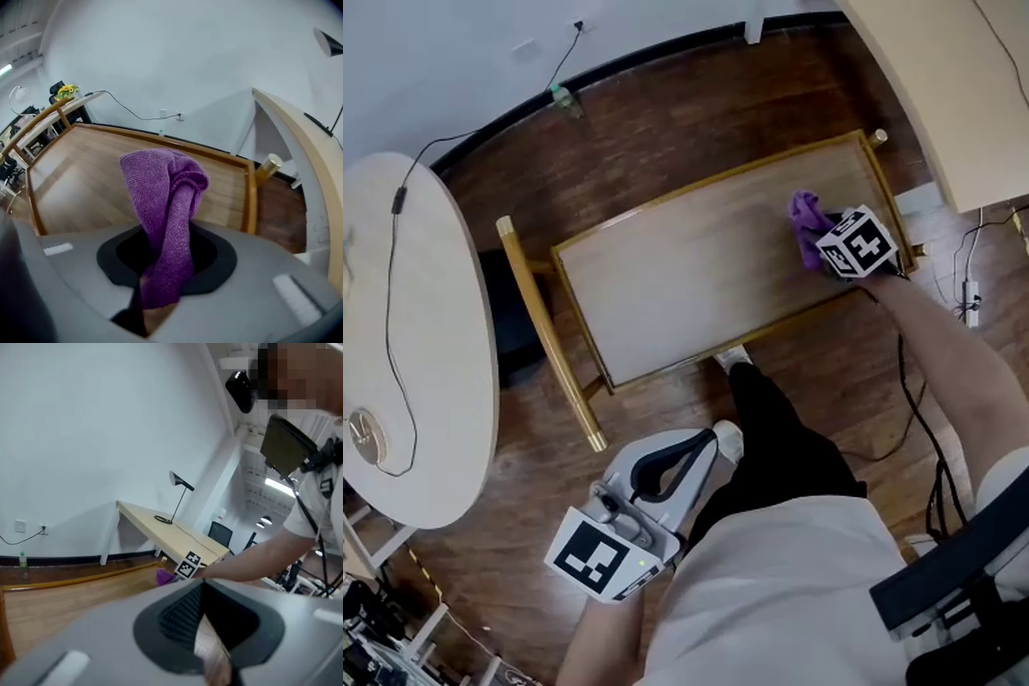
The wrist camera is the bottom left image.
### Range to the cloth @ (x=166, y=577) (cm)? No need to be exact.
The depth is 47 cm.

### What depth does the camera see point (x=277, y=515) at (cm)? No need to be exact.
388 cm or so.

### How far apart are the cloth @ (x=166, y=577) and point (x=277, y=515) in real space, point to point (cm)? No need to be exact.
About 550 cm apart.

### Could you estimate how far point (x=93, y=440) is from the camera (cm)? No need to be exact.
Its depth is about 78 cm.

### the camera and point (x=140, y=547) less than 100 cm apart?
no

